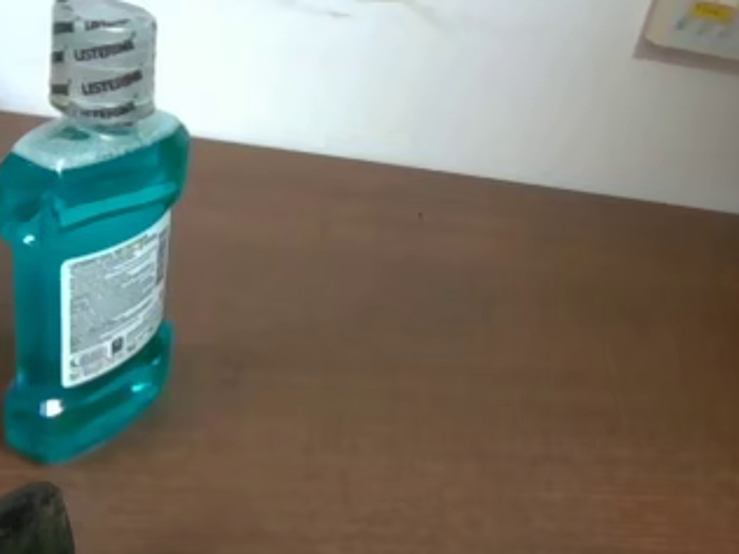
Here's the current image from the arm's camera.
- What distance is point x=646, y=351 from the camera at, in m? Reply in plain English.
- From the viewpoint of this photo, point x=646, y=351 is 0.465 m away.
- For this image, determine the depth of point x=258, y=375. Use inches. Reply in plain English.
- The depth of point x=258, y=375 is 15.1 in.
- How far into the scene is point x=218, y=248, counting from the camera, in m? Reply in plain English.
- From the lens, point x=218, y=248 is about 0.476 m away.
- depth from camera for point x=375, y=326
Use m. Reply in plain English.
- The estimated depth of point x=375, y=326 from the camera is 0.437 m.
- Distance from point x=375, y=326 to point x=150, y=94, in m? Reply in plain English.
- Measured point to point, point x=150, y=94 and point x=375, y=326 are 0.207 m apart.
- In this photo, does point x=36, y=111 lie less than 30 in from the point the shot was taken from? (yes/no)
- Yes
